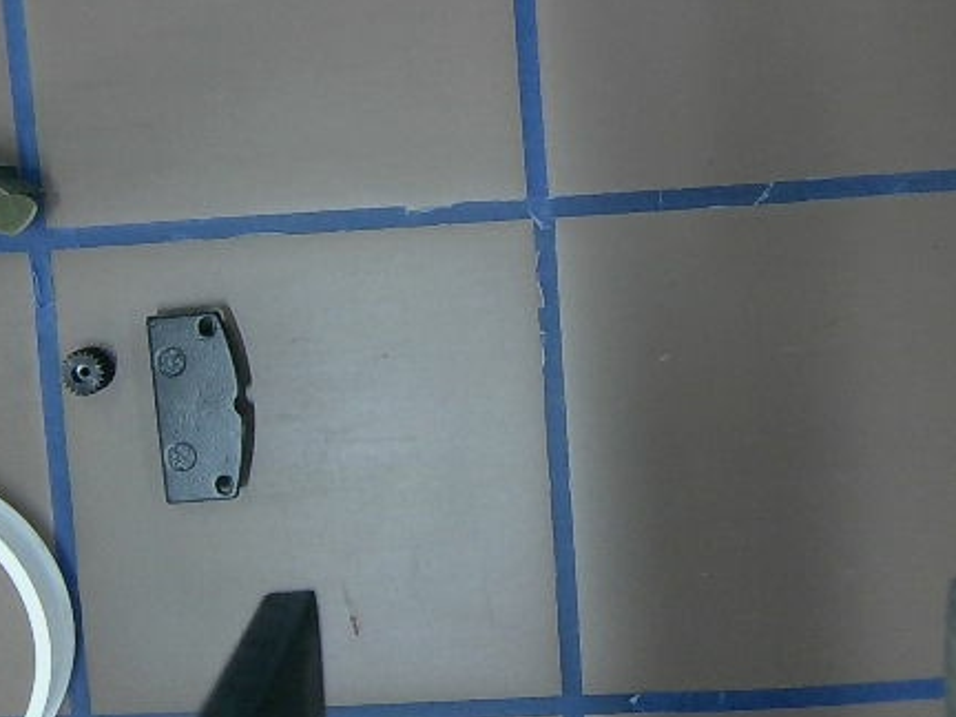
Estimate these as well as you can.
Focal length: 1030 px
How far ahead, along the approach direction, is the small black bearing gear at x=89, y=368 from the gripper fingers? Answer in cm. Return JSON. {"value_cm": 31.5}
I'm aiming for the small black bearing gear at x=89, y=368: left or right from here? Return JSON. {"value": "left"}
